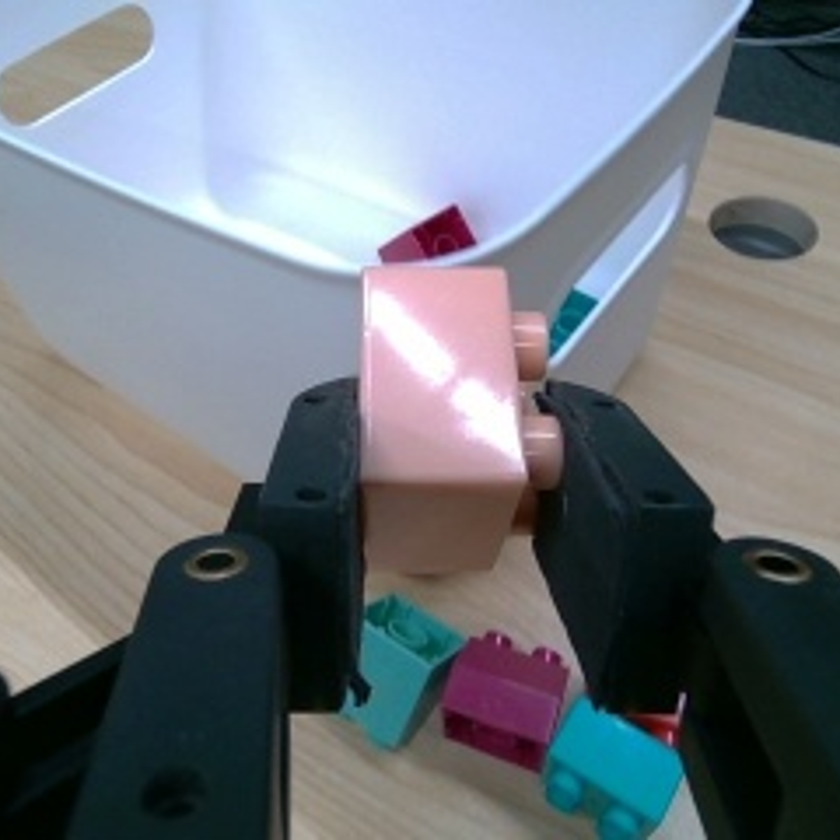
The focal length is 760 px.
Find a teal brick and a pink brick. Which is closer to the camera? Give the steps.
Teal brick: pixel (400, 666), depth ≈ 22.1 cm
Pink brick: pixel (442, 411), depth ≈ 9.3 cm
Depths: 9.3 < 22.1
Closer to the camera: pink brick
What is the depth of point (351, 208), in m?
0.394
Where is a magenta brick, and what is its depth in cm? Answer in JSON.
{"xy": [505, 694], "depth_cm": 21.1}
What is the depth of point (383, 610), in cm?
24.8
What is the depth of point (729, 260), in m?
0.356
